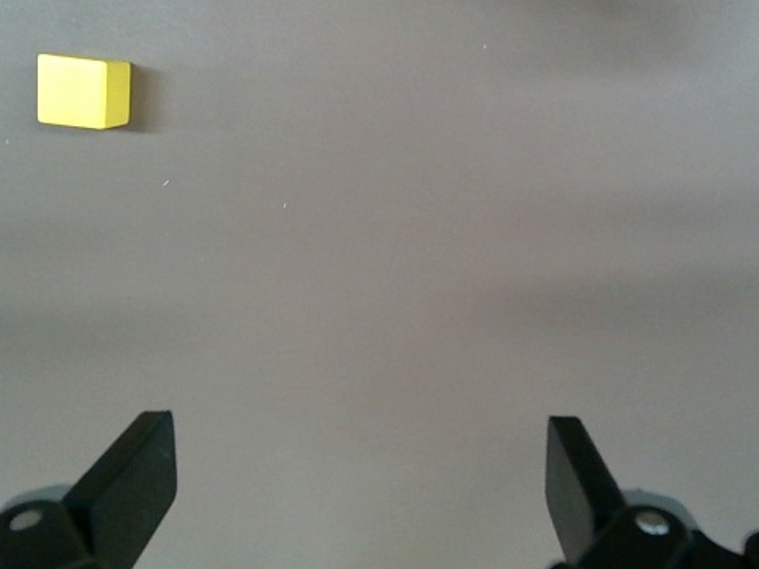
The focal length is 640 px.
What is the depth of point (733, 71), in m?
0.52
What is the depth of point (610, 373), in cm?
57.3
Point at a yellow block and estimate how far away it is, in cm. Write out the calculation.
Location: (82, 92)
Opposite edges: (81, 126), (84, 57)
Size in pixels = sqrt((84 - 81)^2 + (126 - 57)^2) = 69 px
Real size ≈ 4.9 cm
Depth = focal length * real size / size in pixels = 640 * 4.9 / 69 = 45.4 cm
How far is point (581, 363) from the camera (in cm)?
57.0
